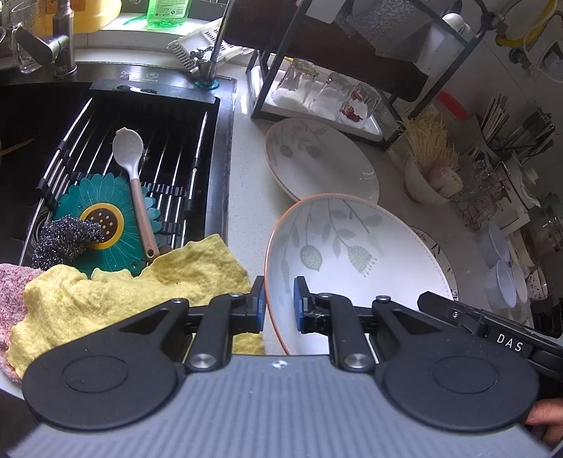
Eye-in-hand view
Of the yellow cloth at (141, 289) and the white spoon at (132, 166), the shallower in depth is the yellow cloth.
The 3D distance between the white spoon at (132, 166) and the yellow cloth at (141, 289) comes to 209 mm.
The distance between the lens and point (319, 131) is 409 mm.
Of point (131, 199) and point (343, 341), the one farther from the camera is point (131, 199).
